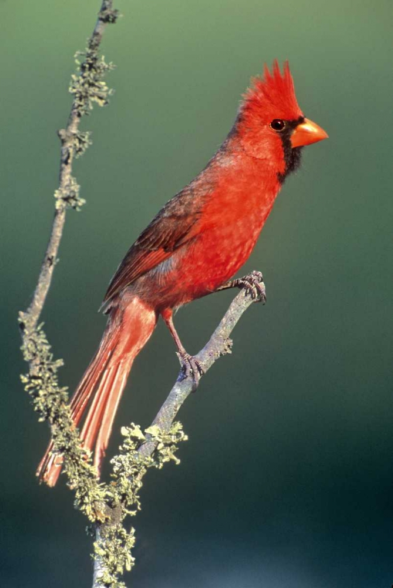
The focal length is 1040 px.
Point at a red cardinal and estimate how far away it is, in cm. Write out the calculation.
Pixel: (192, 249)
Edges: (43, 478), (292, 82)
Size in the image = sqrt((292 - 43)^2 + (478 - 82)^2) = 468 px
True size: about 21.5 cm
Distance from the camera = focal length * true size / size in the image = 1040 * 21.5 / 468 = 47.8 cm
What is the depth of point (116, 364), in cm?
46.3
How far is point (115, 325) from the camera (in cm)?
46.6
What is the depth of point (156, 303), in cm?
47.3
